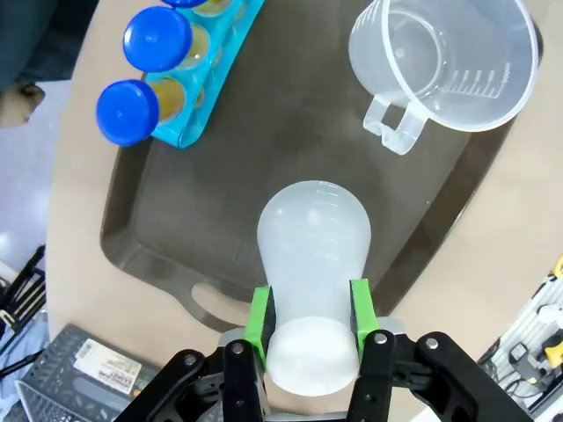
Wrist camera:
- the flask located at (314, 255) depth value: 16.1 cm
- real distance pixel (103, 296) to the flask located at (314, 255): 30.3 cm
- pixel (513, 251) range from camera: 30.0 cm
- pixel (225, 70) z distance from camera: 22.6 cm
- pixel (103, 296) camera range: 33.7 cm
- estimated depth of pixel (510, 63): 13.8 cm
